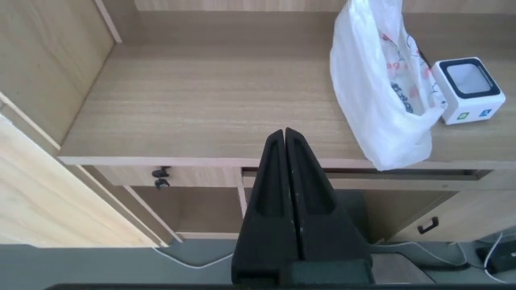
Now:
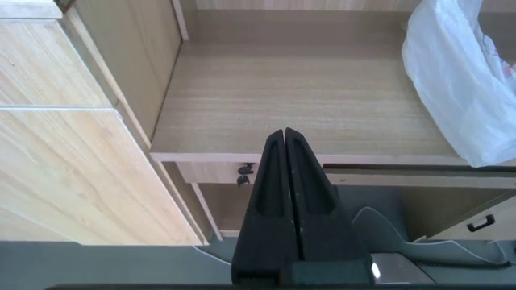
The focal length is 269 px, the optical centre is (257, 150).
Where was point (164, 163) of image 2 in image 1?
[83, 166]
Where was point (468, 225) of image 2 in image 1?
[418, 228]
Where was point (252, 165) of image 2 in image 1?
[167, 168]
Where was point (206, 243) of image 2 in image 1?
[165, 245]
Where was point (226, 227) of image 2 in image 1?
[183, 229]
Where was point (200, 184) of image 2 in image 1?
[133, 187]
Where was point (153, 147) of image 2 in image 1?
[62, 151]
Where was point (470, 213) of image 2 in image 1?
[417, 216]
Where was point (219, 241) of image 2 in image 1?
[179, 243]
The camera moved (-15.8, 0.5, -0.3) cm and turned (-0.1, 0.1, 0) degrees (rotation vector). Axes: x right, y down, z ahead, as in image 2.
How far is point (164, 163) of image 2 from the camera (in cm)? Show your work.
Same point in image 1: (83, 166)
Lens distortion: small
With the camera's turn undone = (83, 166) rotated by (0.1, -0.1, 0) degrees = (82, 166)
Disparity in x = 82 − 164 = -82 px
Pixels from centre = 82 − 257 = -175 px
Depth = (focal length × move right − pixels from centre × move ahead) / disparity = (269 × (-15.8) − (-175) × (-0.3)) / (-82) = (-4250.2 − 52.5) / (-82) = -4302.7 / (-82) = 52.5 cm
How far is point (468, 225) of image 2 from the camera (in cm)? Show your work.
Same point in image 1: (418, 228)
Lens distortion: small
With the camera's turn undone = (418, 228) rotated by (0.1, -0.1, 0) degrees = (417, 227)
Disparity in x = 417 − 468 = -51 px
Pixels from centre = 417 − 257 = 160 px
Depth = (focal length × move right − pixels from centre × move ahead) / disparity = (269 × (-15.8) − 160 × (-0.3)) / (-51) = (-4250.2 − (-48)) / (-51) = -4202.2 / (-51) = 82.4 cm
